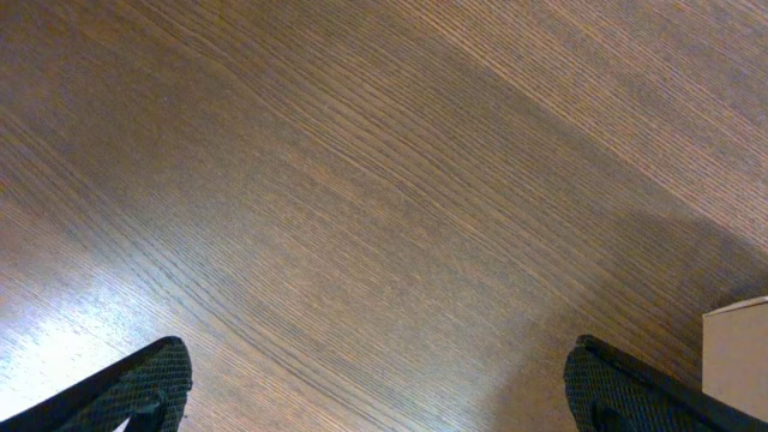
Report fingertip-to-box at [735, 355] range. Reply in plain English. Answer: Straight-line range from the fingertips to the box: 9.9 in.
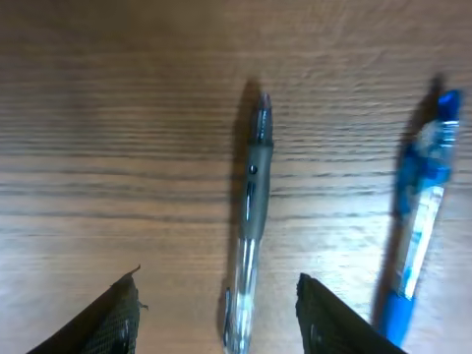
Report fingertip-to-blue pen at [427, 157] range. Reply in plain English. Answer: Straight-line range from the fingertips to the blue pen at [427, 157]: 3.8 in.
